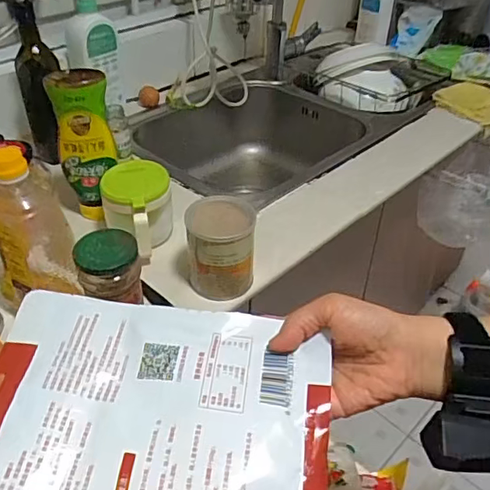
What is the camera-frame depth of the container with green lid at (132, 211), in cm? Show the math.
Edges: (144, 159), (144, 264)
Physical size across the line of sight ≈ 14.7 cm
Apparent size = 264 − 159 = 105 px
Focal length ≈ 510 px
Depth = focal length × physical size ÷ apparent size = 510 × 14.7 ÷ 105 = 71.4 cm
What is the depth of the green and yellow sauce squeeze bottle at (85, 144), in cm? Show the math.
Edges: (70, 69), (101, 220)
Physical size across the line of sight ≈ 22.0 cm
Apparent size = √((101 − 70)² + (220 − 69)²) = 154 px
Depth = focal length × physical size ÷ apparent size = 510 × 22.0 ÷ 154 = 72.9 cm
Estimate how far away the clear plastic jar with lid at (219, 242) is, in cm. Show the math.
Edges: (219, 195), (219, 301)
Physical size across the line of sight ≈ 13.4 cm
Apparent size = 301 − 195 = 106 px
Depth = focal length × physical size ÷ apparent size = 510 × 13.4 ÷ 106 = 64.5 cm
